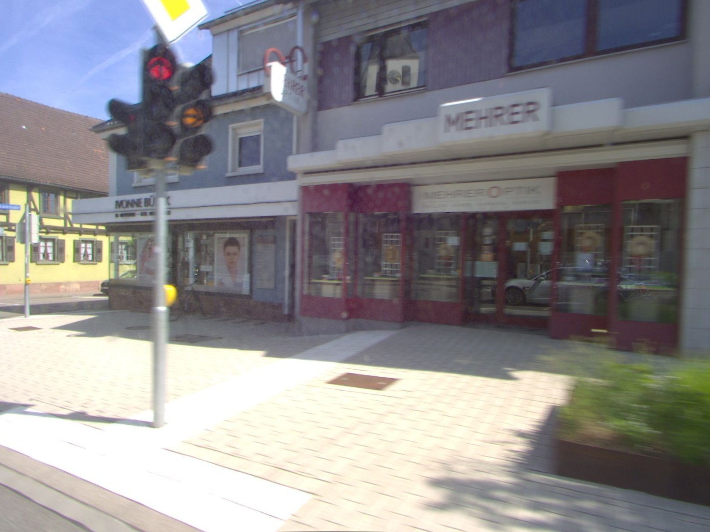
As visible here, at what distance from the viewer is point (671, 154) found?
589 cm

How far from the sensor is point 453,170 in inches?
289

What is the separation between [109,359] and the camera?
6891 millimetres

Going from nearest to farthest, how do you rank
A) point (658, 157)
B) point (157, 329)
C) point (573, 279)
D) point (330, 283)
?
point (658, 157), point (573, 279), point (330, 283), point (157, 329)

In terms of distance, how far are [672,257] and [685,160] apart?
1237mm

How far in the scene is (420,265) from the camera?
929 centimetres

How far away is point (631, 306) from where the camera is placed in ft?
22.6

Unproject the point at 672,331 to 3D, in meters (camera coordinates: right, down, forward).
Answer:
(4.29, 0.86, 6.16)

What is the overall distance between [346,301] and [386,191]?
89.3 inches

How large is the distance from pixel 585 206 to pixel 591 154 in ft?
3.53

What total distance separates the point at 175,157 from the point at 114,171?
1.87ft

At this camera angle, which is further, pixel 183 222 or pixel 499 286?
pixel 499 286

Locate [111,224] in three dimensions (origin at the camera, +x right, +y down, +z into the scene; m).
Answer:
(-8.78, -1.44, 15.24)

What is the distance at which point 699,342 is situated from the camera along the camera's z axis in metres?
6.01

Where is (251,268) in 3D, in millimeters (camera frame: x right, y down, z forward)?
(-3038, 81, 12541)

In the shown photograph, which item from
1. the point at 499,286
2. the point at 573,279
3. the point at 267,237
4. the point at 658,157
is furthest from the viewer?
the point at 499,286

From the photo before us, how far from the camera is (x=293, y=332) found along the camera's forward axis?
9.02 metres

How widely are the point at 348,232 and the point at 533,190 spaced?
4654 mm

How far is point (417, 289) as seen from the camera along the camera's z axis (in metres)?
8.86

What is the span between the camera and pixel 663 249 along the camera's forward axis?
19.6ft

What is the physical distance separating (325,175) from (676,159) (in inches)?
216

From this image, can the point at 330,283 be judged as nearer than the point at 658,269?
No
